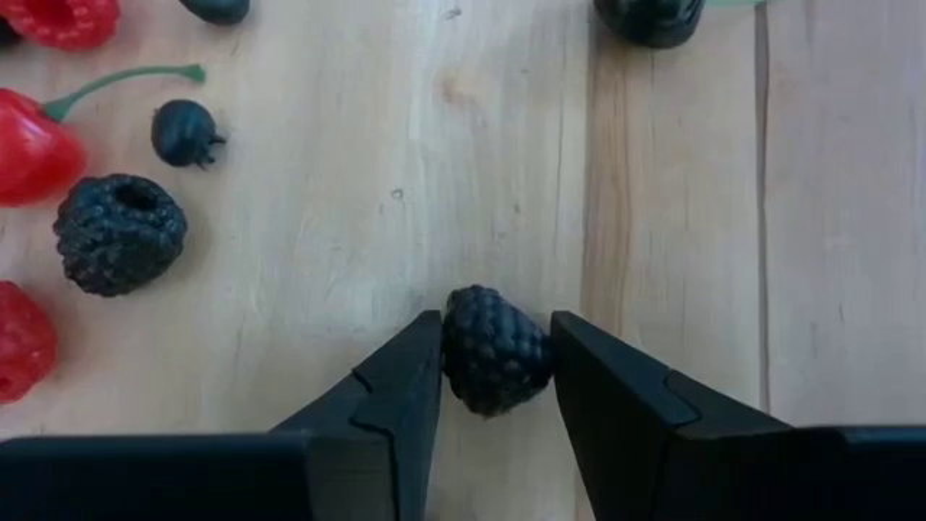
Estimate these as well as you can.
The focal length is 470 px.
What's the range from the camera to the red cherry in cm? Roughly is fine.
about 10 cm
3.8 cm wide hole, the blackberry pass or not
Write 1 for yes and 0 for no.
1
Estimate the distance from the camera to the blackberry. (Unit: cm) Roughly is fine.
about 10 cm
